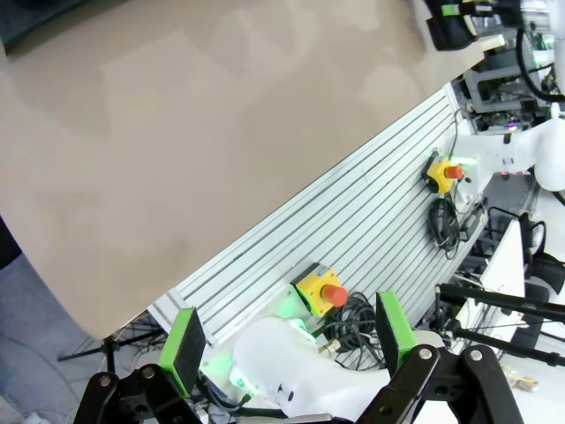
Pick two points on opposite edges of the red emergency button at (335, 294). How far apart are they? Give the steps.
True span ≈ 5.1 cm
Edge pixels: (322, 288), (346, 300)
Apparent span = √((346 - 322)² + (300 - 288)²) = 27 px
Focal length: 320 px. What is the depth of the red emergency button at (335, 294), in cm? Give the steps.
Distance = focal length · true span / apparent span = 320 · 5.1 / 27 = 60.4 cm
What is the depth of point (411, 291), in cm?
86.2
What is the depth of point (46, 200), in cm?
29.1
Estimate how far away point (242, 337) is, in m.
0.566
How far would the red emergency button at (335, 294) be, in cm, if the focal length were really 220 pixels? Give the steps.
Distance = focal length · true span / apparent span = 220 · 5.1 / 27 = 41.6 cm
